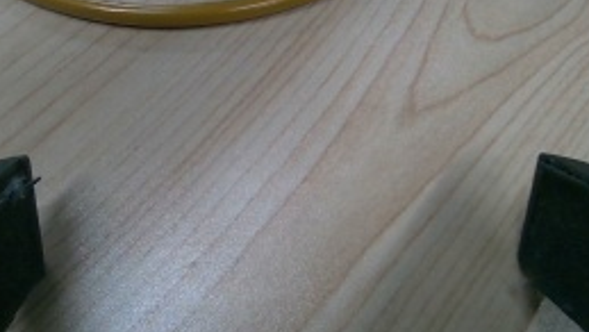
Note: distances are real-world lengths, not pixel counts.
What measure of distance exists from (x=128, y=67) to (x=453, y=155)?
0.076m

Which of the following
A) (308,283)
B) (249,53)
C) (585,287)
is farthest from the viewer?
(249,53)

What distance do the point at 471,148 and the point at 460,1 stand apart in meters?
0.042

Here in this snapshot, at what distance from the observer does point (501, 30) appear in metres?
0.127

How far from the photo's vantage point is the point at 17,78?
108mm

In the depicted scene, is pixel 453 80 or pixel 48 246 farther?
pixel 453 80

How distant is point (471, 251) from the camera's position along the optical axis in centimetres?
10.3

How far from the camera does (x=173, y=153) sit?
0.104 meters

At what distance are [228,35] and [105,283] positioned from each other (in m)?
0.064

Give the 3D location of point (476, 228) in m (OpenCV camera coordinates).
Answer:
(0.036, 0.012, 0.105)

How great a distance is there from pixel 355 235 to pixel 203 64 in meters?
0.052

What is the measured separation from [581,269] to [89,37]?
0.108 m

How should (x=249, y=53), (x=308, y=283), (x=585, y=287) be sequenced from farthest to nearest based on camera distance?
1. (x=249, y=53)
2. (x=308, y=283)
3. (x=585, y=287)

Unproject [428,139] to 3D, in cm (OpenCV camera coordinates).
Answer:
(2.9, -0.6, 11.2)

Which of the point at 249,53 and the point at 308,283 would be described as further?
the point at 249,53

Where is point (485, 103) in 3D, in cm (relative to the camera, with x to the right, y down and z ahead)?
(4.2, -1.4, 11.7)

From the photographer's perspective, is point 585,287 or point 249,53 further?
point 249,53

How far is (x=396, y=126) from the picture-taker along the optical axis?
113 millimetres

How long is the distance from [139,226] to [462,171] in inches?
2.69

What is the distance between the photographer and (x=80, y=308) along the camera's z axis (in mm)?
89

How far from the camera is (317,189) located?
4.11 inches

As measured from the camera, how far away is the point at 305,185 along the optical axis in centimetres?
10.5

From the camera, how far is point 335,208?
4.07 inches
